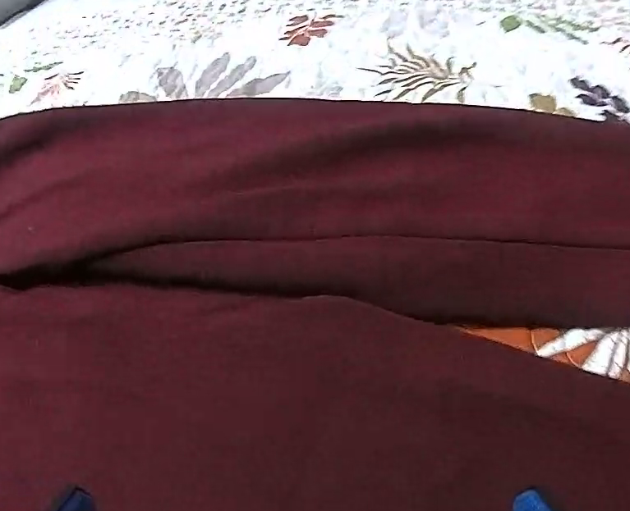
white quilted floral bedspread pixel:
x=466, y=28
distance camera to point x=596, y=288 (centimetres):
22.5
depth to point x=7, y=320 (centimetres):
22.7
